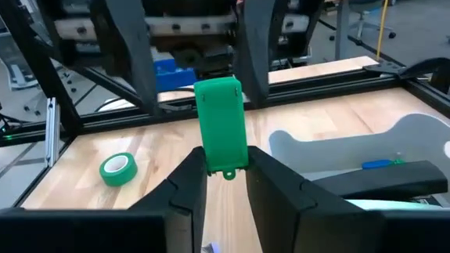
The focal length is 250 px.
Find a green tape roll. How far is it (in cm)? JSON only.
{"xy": [118, 167], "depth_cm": 43.2}
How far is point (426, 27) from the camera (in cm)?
294.9
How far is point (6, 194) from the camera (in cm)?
188.6
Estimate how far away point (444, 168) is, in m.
0.287
